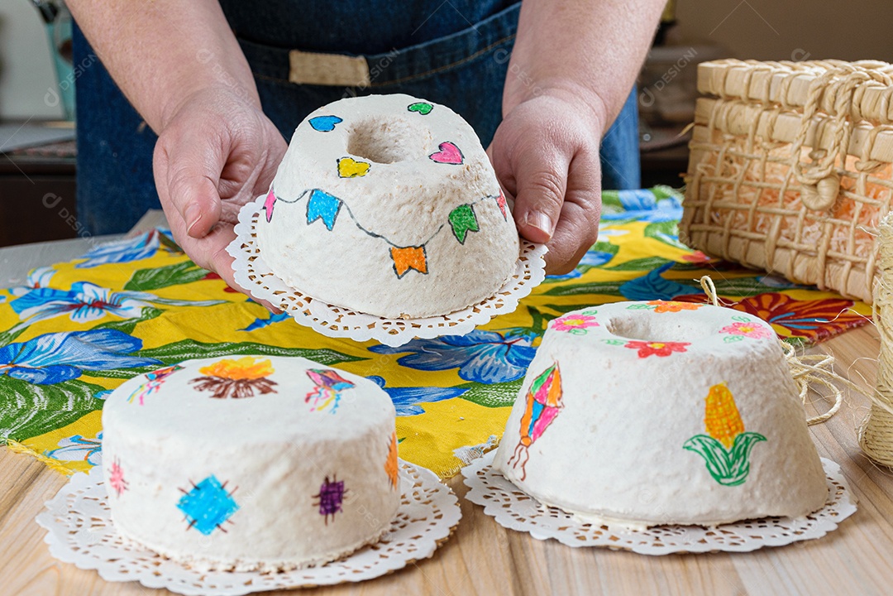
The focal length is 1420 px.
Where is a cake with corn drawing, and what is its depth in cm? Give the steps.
Pixel: (662, 418)
Opposite edges: (515, 402), (807, 434)
Span in the image = sqrt((807 - 515)^2 + (434 - 402)^2) = 294 px
True span ≈ 18.1 cm
Depth = focal length * true span / span in the image = 1420 * 18.1 / 294 = 87.4 cm
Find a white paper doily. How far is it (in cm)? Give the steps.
Pixel: (655, 536)
Opposite edges: (467, 496), (850, 515)
Span in the image = sqrt((850 - 467)^2 + (515 - 496)^2) = 383 px
True span ≈ 23.7 cm
Depth = focal length * true span / span in the image = 1420 * 23.7 / 383 = 87.9 cm
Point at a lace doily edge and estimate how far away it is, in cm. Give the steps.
Pixel: (167, 584)
Opposite edges: (45, 541), (449, 538)
Span in the image = sqrt((449 - 45)^2 + (541 - 538)^2) = 404 px
True span ≈ 24.1 cm
Depth = focal length * true span / span in the image = 1420 * 24.1 / 404 = 84.7 cm
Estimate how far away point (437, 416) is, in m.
1.042
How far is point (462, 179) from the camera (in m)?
1.073
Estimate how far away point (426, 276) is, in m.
1.067
